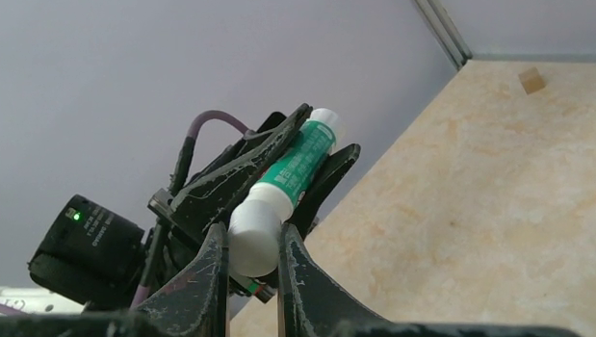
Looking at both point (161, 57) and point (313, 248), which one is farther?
point (313, 248)

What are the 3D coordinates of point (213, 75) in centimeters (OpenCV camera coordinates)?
(-14.7, -15.9, 71.0)

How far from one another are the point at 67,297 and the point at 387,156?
0.643 m

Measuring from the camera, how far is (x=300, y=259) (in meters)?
0.109

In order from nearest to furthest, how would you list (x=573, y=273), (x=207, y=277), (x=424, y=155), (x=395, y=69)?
1. (x=207, y=277)
2. (x=573, y=273)
3. (x=424, y=155)
4. (x=395, y=69)

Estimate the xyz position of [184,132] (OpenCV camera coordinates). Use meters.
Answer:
(-0.199, -0.063, 0.715)

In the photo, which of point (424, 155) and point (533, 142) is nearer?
point (533, 142)

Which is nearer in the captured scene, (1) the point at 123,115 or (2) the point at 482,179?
(2) the point at 482,179

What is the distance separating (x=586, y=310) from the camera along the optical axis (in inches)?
16.39

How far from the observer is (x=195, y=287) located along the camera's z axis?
0.290 ft

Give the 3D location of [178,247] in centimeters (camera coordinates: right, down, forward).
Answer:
(-7.1, 4.7, 24.2)

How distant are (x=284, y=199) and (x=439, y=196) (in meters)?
0.531

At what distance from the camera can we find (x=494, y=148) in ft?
2.092

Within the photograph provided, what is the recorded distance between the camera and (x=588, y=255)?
45.0 cm

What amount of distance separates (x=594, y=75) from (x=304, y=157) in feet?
1.998

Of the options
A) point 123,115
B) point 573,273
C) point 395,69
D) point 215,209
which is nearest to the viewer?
point 215,209

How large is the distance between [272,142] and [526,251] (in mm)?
438

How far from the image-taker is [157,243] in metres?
0.254

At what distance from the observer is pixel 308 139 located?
184 mm

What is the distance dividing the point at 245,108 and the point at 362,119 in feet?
0.806

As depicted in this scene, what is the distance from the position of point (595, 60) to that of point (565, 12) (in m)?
0.092

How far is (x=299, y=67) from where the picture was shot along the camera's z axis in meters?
0.767

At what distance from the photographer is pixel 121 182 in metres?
0.693
